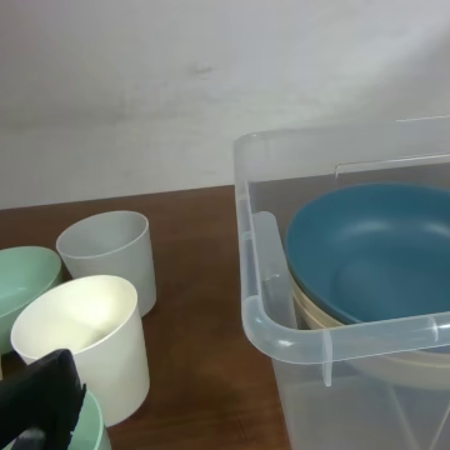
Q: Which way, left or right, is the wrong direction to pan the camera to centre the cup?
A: right
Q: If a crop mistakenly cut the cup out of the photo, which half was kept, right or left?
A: right
